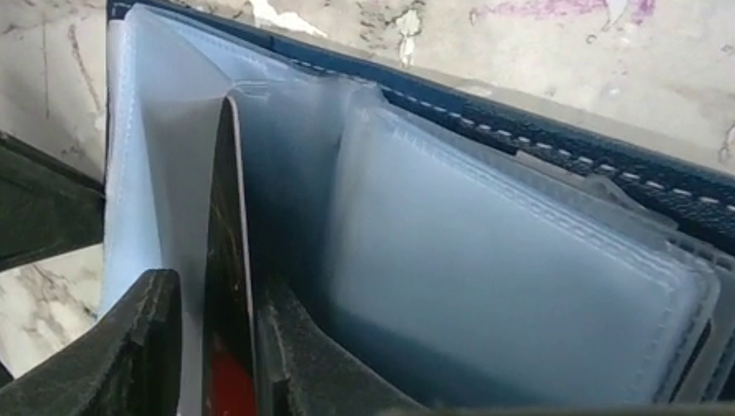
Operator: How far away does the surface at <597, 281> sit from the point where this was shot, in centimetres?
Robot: 9.3 cm
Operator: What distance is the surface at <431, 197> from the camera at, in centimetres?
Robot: 10.7 cm
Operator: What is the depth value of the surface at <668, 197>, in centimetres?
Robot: 10.0 cm
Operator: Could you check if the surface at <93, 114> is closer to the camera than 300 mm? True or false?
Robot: True
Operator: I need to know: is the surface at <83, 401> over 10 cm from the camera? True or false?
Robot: False
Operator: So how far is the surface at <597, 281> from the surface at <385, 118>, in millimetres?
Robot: 39 mm
